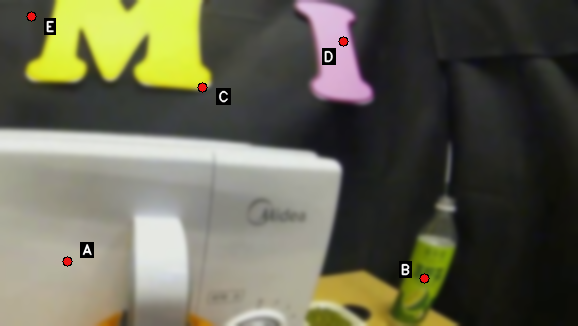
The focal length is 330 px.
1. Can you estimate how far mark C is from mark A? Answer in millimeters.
499 millimeters
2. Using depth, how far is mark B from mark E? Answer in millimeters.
792 millimeters
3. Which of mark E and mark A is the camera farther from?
Mark E
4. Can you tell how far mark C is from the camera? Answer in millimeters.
558 millimeters
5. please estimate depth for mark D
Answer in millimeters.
706 millimeters
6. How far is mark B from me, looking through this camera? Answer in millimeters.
377 millimeters
